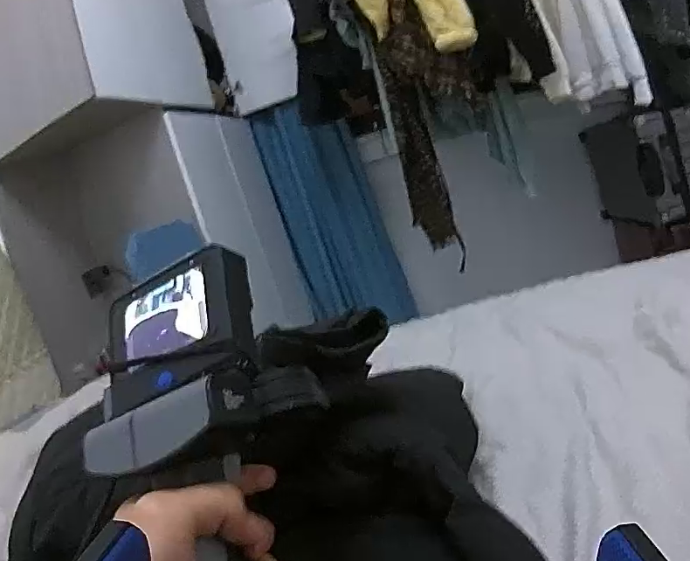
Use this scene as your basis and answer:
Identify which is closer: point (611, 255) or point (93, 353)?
point (93, 353)

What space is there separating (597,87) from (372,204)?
1.183m

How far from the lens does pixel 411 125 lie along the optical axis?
1523 millimetres

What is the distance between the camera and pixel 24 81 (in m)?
1.237

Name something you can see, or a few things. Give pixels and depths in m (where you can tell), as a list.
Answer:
- grey cabinet [66, 6]: 1.173 m
- cuff [336, 330]

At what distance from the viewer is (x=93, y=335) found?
162.4 centimetres

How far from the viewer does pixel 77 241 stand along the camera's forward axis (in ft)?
5.464

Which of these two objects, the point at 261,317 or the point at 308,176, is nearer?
the point at 261,317

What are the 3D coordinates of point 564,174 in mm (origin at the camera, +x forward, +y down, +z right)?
(2253, -505, 971)

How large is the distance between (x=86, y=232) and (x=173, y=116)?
49.8cm

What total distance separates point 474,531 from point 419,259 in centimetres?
218.5

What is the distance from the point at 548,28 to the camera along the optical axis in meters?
1.142

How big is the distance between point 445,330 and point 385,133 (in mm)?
1600

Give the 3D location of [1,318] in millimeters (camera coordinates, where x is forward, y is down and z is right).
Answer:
(1217, 63, -911)

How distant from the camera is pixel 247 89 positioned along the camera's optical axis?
7.263 feet

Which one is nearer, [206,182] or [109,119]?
[109,119]

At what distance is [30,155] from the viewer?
1.417m

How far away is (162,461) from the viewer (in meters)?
0.198
